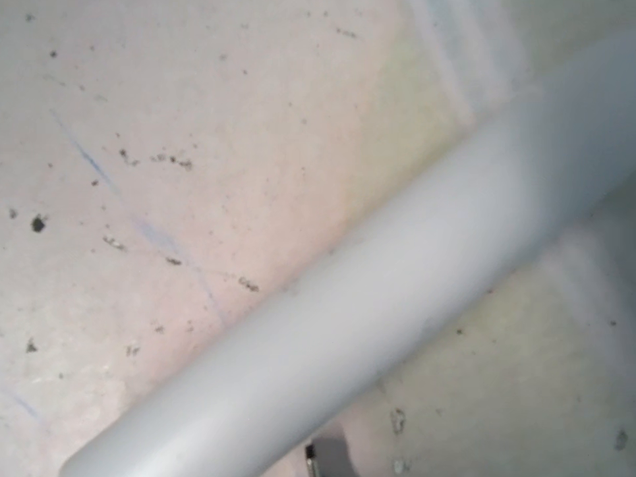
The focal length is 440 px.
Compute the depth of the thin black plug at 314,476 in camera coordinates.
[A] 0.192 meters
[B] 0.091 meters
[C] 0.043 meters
B
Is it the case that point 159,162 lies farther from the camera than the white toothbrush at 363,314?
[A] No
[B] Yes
B
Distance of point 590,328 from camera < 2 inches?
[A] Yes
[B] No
B
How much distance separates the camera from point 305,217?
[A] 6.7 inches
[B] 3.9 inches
B
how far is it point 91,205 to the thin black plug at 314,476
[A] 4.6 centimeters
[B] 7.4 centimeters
B
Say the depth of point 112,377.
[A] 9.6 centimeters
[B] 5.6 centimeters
A
